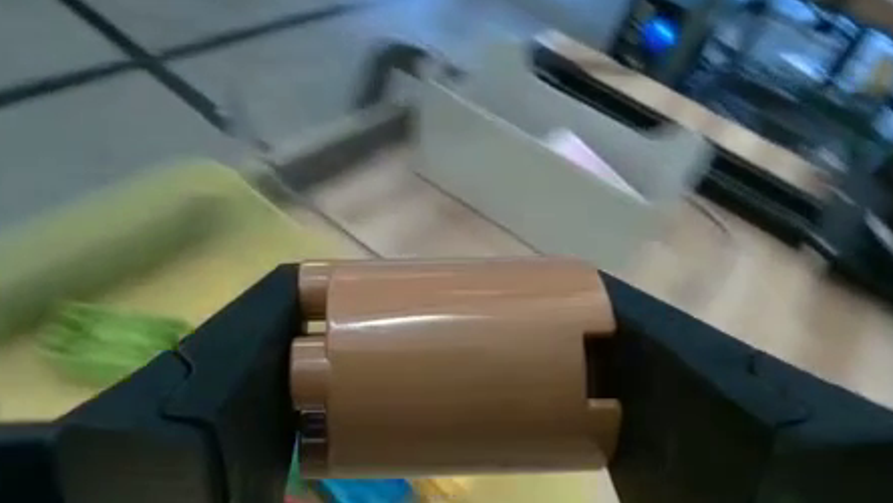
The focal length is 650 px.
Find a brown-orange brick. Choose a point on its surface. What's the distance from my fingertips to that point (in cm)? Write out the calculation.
Where the fingertips would meet: pixel (452, 301), depth: about 11.0 cm
Brown-orange brick: pixel (453, 367), depth: about 9.0 cm
Forward = object depth - fingertip depth = 9.0 - 11.0 = -2.0 cm
Right of the fingertips: about -0.2 cm
Down from the fingertips: about 0.6 cm
Straight-line distance = sqrt(forward^2 + right^2 + down^2) = sqrt((-2.0)^2 + (-0.2)^2 + 0.6^2) = 2.1 cm
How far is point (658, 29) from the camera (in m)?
2.213
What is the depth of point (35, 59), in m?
1.985
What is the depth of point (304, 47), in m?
2.427
